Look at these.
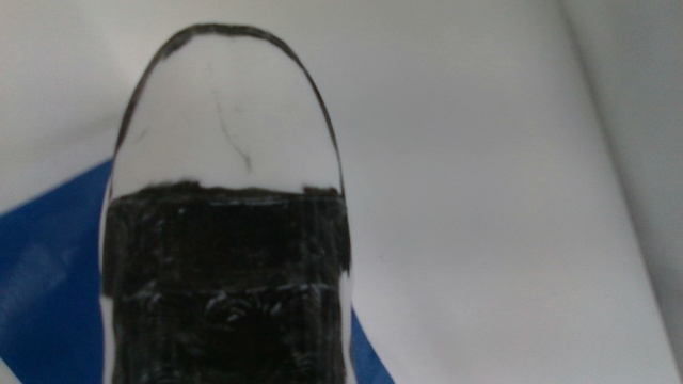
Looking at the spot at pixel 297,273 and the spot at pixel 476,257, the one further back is the spot at pixel 476,257.
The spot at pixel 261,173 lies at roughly 9.0 cm from the camera.
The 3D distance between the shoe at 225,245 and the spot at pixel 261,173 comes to 1.7 cm.
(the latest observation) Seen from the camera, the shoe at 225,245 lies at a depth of 7.9 cm.
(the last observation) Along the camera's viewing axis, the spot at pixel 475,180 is 23.4 cm out.
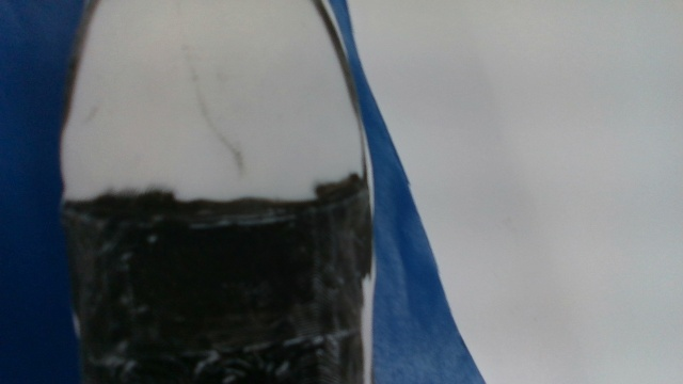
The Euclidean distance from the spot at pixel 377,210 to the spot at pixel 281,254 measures 5.8 cm.
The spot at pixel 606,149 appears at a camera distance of 15.0 cm.
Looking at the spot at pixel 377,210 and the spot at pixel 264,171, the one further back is the spot at pixel 377,210.
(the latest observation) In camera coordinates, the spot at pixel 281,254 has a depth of 7.8 cm.
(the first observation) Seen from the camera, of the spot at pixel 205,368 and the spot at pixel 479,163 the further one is the spot at pixel 479,163.
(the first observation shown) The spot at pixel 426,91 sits 22.0 cm from the camera.
